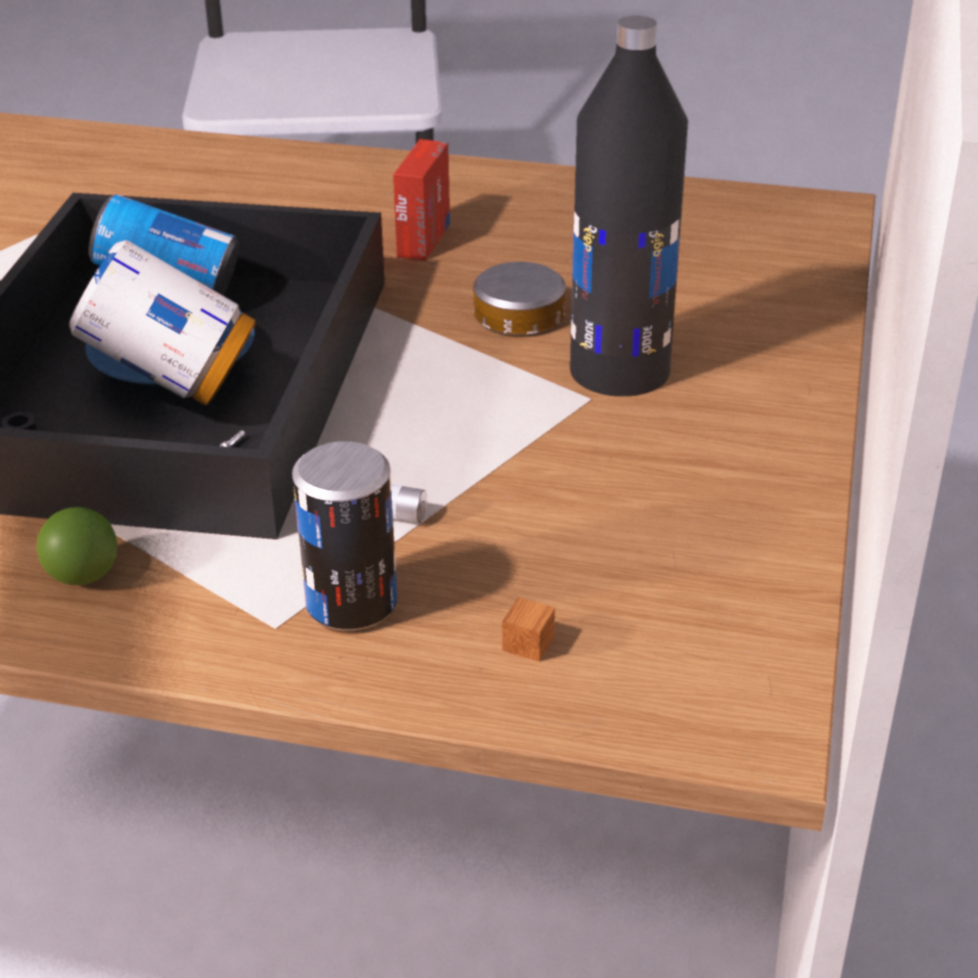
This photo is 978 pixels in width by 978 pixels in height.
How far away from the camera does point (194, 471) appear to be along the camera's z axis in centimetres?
117.4

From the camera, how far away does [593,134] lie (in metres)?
1.233

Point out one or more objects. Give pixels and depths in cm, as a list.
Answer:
- box [422, 200]: 151.7 cm
- can [166, 241]: 142.2 cm

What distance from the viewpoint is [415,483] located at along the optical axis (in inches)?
49.54

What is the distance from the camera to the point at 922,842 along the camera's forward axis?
1989 millimetres

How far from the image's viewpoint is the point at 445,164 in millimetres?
1569

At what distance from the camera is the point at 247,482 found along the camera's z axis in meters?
1.173

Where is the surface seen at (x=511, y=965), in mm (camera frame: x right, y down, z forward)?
(27, 553, 1844)

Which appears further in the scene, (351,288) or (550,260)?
(550,260)

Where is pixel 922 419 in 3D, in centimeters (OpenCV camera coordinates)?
(21.9, -3.5, 80.2)

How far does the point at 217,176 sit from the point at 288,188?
84mm

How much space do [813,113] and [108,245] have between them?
2.717 m

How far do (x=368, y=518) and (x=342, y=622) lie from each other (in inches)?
3.53

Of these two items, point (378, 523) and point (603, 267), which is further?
point (603, 267)

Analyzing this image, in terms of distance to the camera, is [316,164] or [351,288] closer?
[351,288]

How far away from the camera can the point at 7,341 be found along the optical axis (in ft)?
4.508

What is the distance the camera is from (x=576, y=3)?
4.425m

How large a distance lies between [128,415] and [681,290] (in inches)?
20.85
